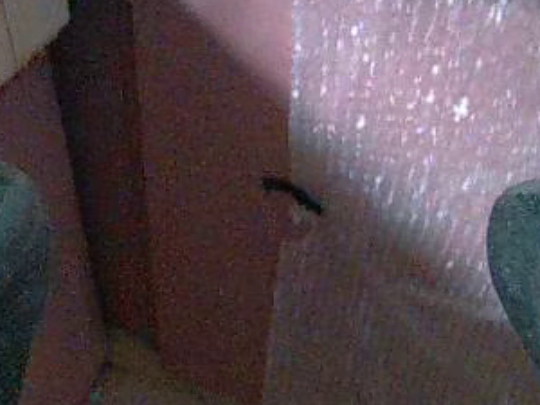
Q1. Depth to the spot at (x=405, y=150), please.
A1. Looks like 48.3 cm.

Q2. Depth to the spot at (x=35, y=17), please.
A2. Looks like 46.3 cm.

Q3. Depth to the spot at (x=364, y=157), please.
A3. Looks like 50.4 cm.

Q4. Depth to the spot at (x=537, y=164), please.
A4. Looks like 44.3 cm.

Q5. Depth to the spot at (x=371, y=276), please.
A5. Looks like 59.9 cm.

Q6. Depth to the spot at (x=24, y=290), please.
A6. Looks like 8.8 cm.

